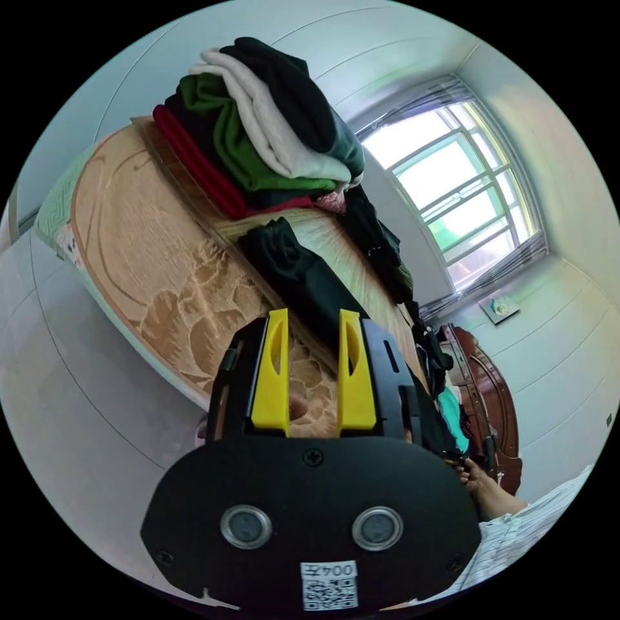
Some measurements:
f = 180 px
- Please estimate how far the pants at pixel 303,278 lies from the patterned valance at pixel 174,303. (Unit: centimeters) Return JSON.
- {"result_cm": 19.5}
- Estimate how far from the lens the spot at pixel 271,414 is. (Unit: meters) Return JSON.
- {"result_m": 0.064}
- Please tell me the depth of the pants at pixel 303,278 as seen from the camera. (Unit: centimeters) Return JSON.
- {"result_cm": 28.1}
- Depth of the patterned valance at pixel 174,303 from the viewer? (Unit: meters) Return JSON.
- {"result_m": 0.209}
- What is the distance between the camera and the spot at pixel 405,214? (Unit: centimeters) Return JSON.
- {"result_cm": 215.6}
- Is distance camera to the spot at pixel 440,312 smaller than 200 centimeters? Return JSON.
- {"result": false}
